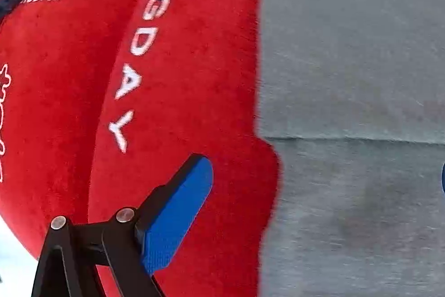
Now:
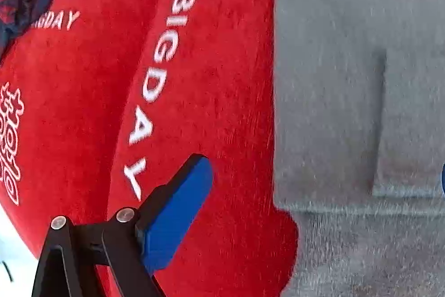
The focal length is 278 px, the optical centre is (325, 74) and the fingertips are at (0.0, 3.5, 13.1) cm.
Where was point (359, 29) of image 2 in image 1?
out of view
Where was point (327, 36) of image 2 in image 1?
out of view
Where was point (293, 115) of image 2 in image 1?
[278, 59]
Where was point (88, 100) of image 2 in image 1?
[76, 65]
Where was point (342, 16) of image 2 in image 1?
out of view
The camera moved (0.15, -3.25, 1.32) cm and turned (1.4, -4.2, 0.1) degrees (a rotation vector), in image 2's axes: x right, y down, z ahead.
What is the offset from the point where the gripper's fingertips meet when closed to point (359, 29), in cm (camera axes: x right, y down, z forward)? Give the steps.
Same point in image 1: out of view, so can't triangulate
Depth ≈ 16.7 cm
Right of the camera = (x - centre x) * depth / focal length = (359 - 325) * 16.7 / 278 = 2.0 cm
Down from the camera = (y - centre y) * depth / focal length = (29 - 74) * 16.7 / 278 = -2.7 cm
From the fingertips = (right, down, depth) - fingertips = (2.0, -2.7, 16.7) - (0.0, 3.5, 13.1) = (2.0, -6.2, 3.6) cm
Is that point where the fingertips would close? no
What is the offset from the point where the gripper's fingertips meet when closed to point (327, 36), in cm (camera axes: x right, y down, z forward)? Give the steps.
Same point in image 1: out of view, so can't triangulate
Depth ≈ 16.9 cm
Right of the camera = (x - centre x) * depth / focal length = (327 - 325) * 16.9 / 278 = 0.1 cm
Down from the camera = (y - centre y) * depth / focal length = (36 - 74) * 16.9 / 278 = -2.3 cm
From the fingertips = (right, down, depth) - fingertips = (0.1, -2.3, 16.9) - (0.0, 3.5, 13.1) = (0.1, -5.8, 3.8) cm
Is that point where the fingertips would close? no
